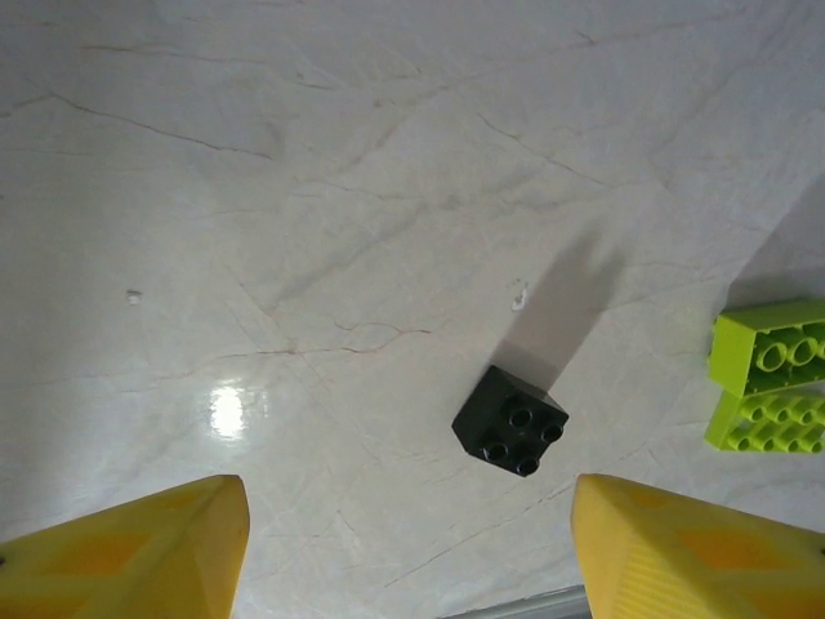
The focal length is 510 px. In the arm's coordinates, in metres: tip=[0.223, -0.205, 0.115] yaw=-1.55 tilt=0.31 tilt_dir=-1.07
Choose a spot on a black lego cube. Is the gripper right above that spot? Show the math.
Black lego cube: pixel (508, 422)
Going straight down, the gripper lands at: (333, 329)
Error right in the image ≈ 0.060 m
Error up in the image ≈ -0.035 m
Image right, in the arm's axes = (cos(yaw), sin(yaw)) = (cos(-1.55), sin(-1.55)) = (0.021, -1.000)
Image up, in the arm's axes = (-sin(yaw), cos(yaw)) = (1.000, 0.021)
Move = error right × image right + error up × image up = 0.060 × (0.021, -1.000) + (-0.035) × (1.000, 0.021) = (-0.034, -0.061) m
Goal = tip + move = (0.223, -0.205) + (-0.034, -0.061) = (0.189, -0.266) m
Length of the move = √((-0.034)² + (-0.061)²) = 0.070 m
Lined up (within 0.02 m)? 0.070 ≥ 0.02, so no
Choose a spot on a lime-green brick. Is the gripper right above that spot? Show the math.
Lime-green brick: pixel (786, 328)
Going straight down, the gripper lands at: (333, 329)
Error right in the image ≈ 0.191 m
Error up in the image ≈ -0.013 m
Image right, in the arm's axes = (cos(yaw), sin(yaw)) = (cos(-1.55), sin(-1.55)) = (0.021, -1.000)
Image up, in the arm's axes = (-sin(yaw), cos(yaw)) = (1.000, 0.021)
Move = error right × image right + error up × image up = 0.191 × (0.021, -1.000) + (-0.013) × (1.000, 0.021) = (-0.009, -0.191) m
Goal = tip + move = (0.223, -0.205) + (-0.009, -0.191) = (0.214, -0.396) m
Length of the move = √((-0.009)² + (-0.191)²) = 0.191 m
Lined up (within 0.02 m)? 0.191 ≥ 0.02, so no
